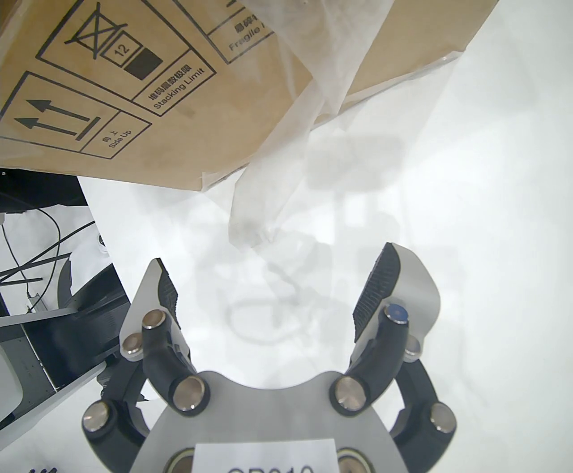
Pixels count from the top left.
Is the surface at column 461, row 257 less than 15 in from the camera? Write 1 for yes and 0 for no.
1
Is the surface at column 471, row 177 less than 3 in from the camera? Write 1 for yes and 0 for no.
0
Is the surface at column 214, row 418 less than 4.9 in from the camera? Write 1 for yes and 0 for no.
1
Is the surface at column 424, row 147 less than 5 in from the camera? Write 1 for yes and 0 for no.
0
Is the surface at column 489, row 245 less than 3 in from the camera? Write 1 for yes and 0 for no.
0
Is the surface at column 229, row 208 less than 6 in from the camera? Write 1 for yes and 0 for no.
0
